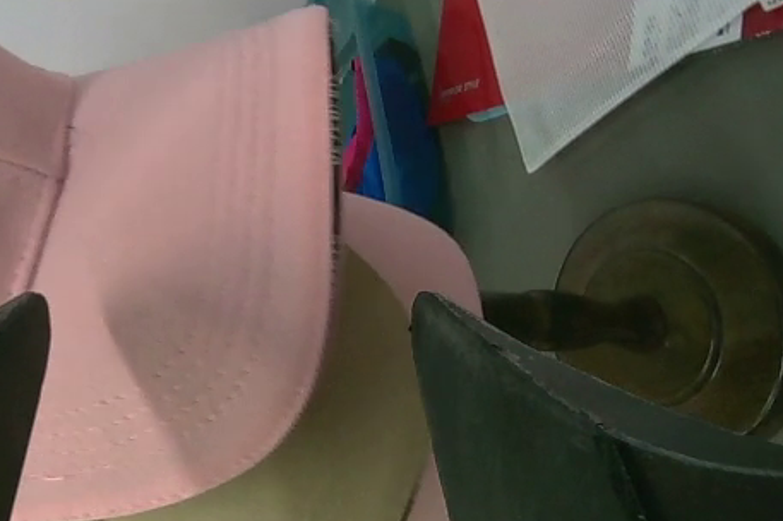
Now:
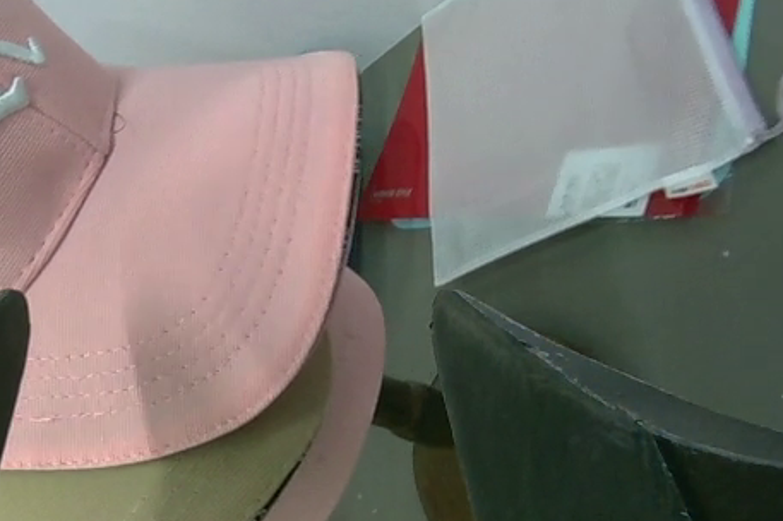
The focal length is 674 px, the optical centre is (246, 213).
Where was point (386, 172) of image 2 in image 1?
[448, 68]
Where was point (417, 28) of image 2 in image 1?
out of view
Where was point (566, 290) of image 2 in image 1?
[671, 142]
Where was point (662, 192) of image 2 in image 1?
[757, 7]
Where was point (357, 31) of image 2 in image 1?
out of view
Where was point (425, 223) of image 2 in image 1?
[502, 111]
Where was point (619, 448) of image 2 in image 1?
on the gripper
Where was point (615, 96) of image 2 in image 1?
out of view
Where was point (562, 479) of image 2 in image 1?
on the gripper
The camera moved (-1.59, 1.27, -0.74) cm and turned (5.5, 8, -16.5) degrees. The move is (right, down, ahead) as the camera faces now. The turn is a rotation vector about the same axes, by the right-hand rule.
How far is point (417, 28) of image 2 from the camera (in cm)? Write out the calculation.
Same point in image 1: out of view, so can't triangulate
Depth ≈ 73.4 cm
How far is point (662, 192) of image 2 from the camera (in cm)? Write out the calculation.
Same point in image 1: (757, 7)
Lens distortion: too large to triangulate
Depth ≈ 41.0 cm
